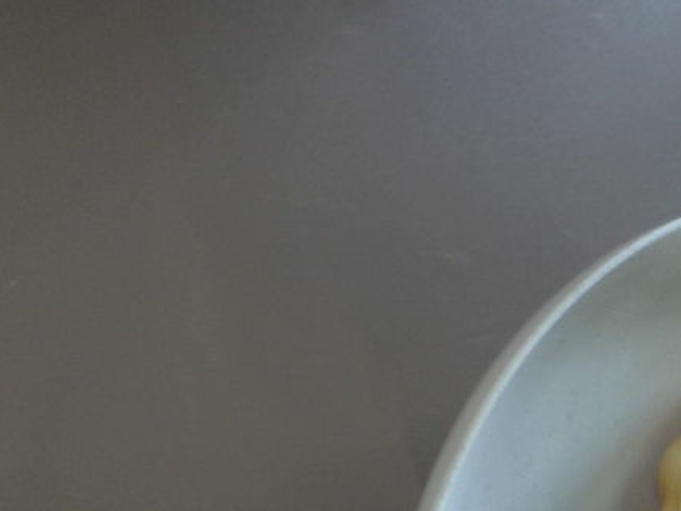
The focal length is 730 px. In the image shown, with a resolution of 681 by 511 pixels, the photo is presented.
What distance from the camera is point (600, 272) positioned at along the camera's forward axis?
0.190m

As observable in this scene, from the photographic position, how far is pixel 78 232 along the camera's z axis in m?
0.172

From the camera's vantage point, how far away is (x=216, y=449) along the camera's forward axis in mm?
177

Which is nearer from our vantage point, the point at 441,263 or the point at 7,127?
the point at 7,127

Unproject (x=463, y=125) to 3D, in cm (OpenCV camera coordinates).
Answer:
(3.4, -3.6, 20.5)

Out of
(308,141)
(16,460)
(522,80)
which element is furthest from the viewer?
(522,80)

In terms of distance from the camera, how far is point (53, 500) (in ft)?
0.540

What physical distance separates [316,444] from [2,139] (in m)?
0.105

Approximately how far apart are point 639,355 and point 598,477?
0.034 metres

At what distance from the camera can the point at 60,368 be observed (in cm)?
16.8

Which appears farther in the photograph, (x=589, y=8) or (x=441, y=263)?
(x=589, y=8)

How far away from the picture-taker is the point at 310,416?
0.185 meters

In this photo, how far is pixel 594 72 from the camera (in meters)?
0.221

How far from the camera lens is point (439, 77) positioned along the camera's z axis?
0.671ft

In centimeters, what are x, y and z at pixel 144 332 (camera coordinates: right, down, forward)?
(-4.7, 1.8, 17.4)

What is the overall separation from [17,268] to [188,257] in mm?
39

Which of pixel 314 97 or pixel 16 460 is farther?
pixel 314 97

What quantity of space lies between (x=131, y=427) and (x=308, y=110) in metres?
0.091

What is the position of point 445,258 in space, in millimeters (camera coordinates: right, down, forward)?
(29, 1, 198)

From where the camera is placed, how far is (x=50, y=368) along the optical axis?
0.167 metres

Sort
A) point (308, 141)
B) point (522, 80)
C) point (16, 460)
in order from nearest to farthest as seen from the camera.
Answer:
1. point (16, 460)
2. point (308, 141)
3. point (522, 80)

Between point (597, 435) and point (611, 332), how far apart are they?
0.027 meters
